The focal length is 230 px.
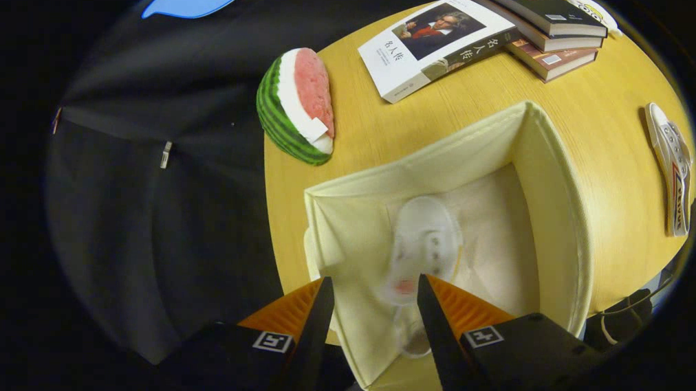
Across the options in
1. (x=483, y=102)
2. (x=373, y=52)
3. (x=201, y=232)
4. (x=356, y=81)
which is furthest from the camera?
(x=201, y=232)

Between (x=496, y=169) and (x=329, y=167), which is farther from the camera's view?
(x=329, y=167)

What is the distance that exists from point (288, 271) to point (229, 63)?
682mm

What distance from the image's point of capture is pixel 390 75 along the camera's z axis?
12.20 inches

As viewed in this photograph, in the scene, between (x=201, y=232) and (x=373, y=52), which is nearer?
(x=373, y=52)

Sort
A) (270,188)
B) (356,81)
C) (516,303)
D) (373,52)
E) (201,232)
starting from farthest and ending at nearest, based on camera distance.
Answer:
1. (201,232)
2. (270,188)
3. (356,81)
4. (373,52)
5. (516,303)

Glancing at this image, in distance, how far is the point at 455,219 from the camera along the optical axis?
275 millimetres

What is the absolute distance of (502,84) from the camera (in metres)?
0.240

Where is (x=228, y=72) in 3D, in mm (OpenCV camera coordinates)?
(-382, -422, 521)

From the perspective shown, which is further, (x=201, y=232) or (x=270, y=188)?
(x=201, y=232)

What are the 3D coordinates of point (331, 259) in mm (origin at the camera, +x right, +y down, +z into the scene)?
(-16, 70, 207)

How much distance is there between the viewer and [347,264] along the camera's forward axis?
0.737 feet

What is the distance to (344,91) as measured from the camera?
1.389ft

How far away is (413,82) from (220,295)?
86.6 centimetres

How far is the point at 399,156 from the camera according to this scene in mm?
341

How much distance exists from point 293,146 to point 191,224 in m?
0.565

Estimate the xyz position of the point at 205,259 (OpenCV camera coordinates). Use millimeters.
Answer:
(-496, 250, 637)

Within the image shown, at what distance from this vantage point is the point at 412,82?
11.59 inches

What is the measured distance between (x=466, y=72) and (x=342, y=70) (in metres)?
0.275

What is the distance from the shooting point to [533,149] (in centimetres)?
13.4

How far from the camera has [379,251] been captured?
277 mm

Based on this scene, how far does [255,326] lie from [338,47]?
630 mm

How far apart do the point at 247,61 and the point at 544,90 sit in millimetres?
726
